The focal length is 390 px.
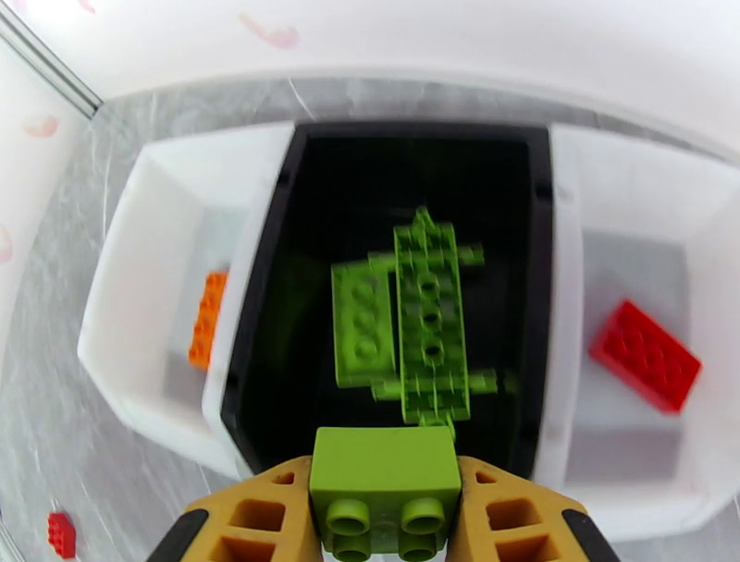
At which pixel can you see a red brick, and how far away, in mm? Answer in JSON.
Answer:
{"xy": [645, 354], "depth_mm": 156}

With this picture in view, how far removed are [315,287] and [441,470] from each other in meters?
0.14

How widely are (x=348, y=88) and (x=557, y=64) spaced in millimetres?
166

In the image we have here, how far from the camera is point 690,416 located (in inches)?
5.95

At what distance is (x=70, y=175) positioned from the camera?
1.233 ft

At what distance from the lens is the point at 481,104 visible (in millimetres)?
248

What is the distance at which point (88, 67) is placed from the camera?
1.166 ft

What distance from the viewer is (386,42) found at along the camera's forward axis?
10.64 inches

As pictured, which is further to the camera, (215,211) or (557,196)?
(215,211)

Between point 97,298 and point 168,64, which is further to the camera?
point 168,64

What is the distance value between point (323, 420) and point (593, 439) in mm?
149

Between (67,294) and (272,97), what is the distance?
292 millimetres

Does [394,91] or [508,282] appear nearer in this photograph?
[508,282]

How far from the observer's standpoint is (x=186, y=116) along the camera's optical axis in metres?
0.33

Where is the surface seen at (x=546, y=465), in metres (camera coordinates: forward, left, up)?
(0.109, -0.056, -0.060)

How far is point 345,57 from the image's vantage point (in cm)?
29.9

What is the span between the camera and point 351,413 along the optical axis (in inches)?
7.86

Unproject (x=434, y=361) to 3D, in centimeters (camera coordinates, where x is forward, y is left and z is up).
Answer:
(17.9, -2.6, -3.6)
